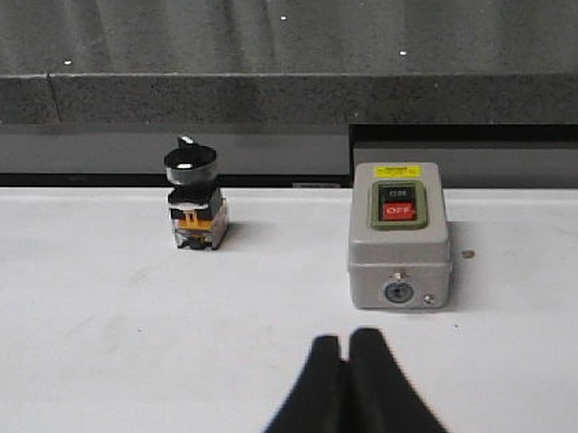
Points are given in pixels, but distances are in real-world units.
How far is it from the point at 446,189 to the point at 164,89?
0.740ft

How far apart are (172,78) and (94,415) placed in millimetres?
251

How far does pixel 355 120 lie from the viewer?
0.490 metres

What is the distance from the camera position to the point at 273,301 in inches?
16.35

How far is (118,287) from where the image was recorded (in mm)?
440

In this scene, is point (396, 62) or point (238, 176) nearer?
point (396, 62)

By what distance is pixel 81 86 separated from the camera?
512 mm

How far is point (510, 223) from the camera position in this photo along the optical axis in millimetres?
468

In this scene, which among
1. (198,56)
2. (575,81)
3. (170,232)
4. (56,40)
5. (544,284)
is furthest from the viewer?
(56,40)

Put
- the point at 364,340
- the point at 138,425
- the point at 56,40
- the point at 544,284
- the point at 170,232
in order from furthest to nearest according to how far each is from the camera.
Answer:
1. the point at 56,40
2. the point at 170,232
3. the point at 544,284
4. the point at 138,425
5. the point at 364,340

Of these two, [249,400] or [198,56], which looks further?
[198,56]

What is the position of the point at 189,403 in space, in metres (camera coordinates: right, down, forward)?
(-0.050, 0.094, 0.349)

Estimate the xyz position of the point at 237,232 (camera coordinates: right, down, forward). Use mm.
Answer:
(-37, 12, 485)

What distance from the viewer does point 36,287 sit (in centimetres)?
44.7

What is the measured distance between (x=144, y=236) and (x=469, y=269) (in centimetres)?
22.9

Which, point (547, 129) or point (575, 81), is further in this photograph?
point (547, 129)

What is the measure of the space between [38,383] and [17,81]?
0.249m

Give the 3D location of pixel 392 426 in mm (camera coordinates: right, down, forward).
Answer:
(13, 25, 82)

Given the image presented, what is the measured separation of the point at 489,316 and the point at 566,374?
0.186 feet

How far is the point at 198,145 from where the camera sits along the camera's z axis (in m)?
0.453

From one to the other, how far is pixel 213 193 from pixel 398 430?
38.3 cm

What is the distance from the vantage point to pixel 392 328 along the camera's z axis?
38.3 centimetres

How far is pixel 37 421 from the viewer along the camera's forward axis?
1.138 ft
